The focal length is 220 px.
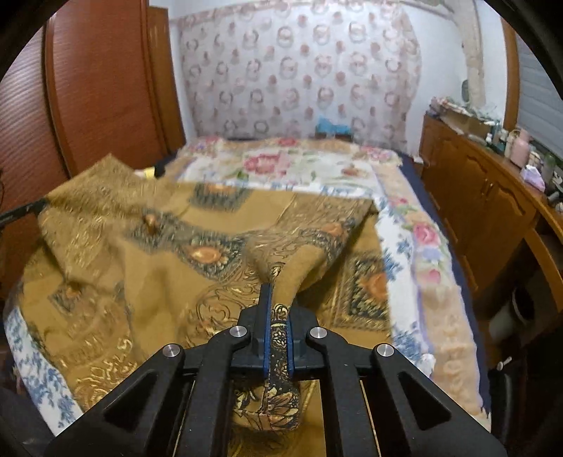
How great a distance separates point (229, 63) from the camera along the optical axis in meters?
1.549

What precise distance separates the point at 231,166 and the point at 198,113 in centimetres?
136.1

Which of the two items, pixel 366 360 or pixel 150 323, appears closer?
pixel 366 360

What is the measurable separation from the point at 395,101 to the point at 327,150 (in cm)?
102.5

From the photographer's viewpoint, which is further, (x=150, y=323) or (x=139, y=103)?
(x=139, y=103)

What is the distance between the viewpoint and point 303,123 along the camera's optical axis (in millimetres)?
1839

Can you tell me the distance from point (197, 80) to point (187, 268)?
7.474ft

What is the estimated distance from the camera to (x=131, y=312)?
6.30 inches

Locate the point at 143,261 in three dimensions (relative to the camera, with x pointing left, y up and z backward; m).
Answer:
(0.143, -0.031, -0.203)

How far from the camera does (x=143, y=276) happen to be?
18.6 centimetres

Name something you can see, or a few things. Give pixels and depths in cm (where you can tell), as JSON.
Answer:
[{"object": "long wooden cabinet", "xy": [486, 197]}, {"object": "floral bedspread", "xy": [310, 165], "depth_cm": 104.9}]

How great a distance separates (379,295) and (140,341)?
214mm

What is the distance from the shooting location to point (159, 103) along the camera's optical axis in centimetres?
108.4

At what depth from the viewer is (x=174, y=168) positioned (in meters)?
1.064

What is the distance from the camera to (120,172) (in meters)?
0.346

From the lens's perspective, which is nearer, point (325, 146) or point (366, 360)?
point (366, 360)

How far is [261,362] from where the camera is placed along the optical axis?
0.213ft

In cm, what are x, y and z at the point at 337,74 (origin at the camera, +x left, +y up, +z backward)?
(-54.0, 137.6, -146.1)
